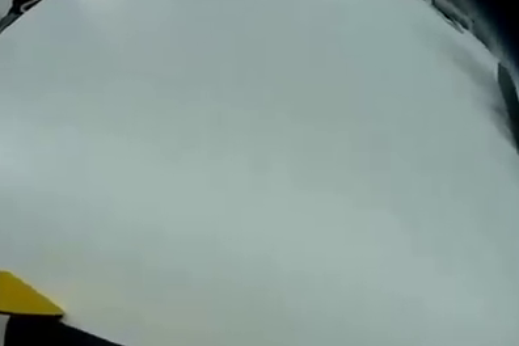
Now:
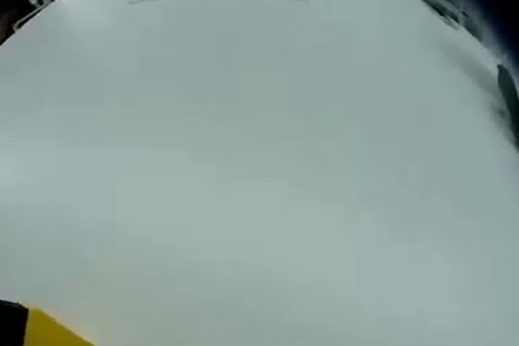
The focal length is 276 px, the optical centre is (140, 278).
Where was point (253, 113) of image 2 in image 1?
[235, 93]
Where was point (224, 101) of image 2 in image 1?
[208, 82]
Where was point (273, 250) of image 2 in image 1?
[245, 221]
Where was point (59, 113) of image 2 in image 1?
[51, 94]
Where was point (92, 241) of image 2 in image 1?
[72, 211]
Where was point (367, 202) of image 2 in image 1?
[346, 179]
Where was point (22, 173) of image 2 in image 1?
[13, 150]
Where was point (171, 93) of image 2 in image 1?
[157, 75]
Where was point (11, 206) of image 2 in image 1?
[0, 180]
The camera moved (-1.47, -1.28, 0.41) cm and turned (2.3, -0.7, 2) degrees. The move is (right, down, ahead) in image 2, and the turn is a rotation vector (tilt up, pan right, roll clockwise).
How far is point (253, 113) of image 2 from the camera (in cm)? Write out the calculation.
In image 1: (235, 93)
Lens distortion: too large to triangulate
Depth by eye: about 16.3 cm
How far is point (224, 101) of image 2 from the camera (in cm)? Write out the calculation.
In image 1: (208, 82)
Lens distortion: too large to triangulate
Depth by eye: about 17.5 cm
